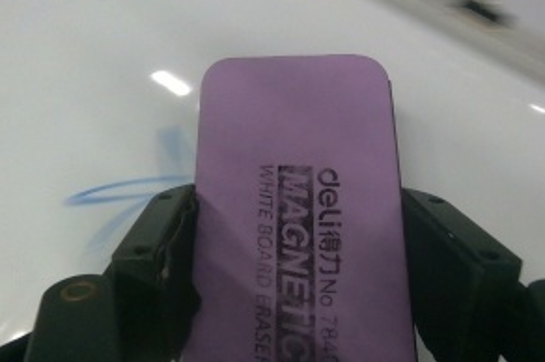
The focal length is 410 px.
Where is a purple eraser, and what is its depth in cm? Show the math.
Pixel: (301, 349)
Endpoints: (196, 238), (402, 238)
Size in the image = 402 - 196 = 206 px
True size: about 4.3 cm
Depth = focal length * true size / size in the image = 410 * 4.3 / 206 = 8.6 cm
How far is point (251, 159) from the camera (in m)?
0.090
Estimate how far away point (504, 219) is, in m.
0.126
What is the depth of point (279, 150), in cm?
9.0
